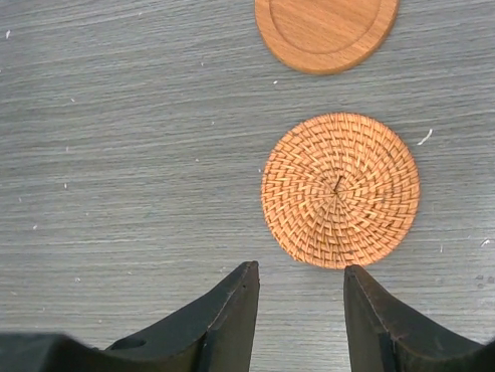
Operator: Do you know how wide the woven orange-brown coaster located at column 341, row 189 is? No need to be exact.
Robot: About 10 cm.
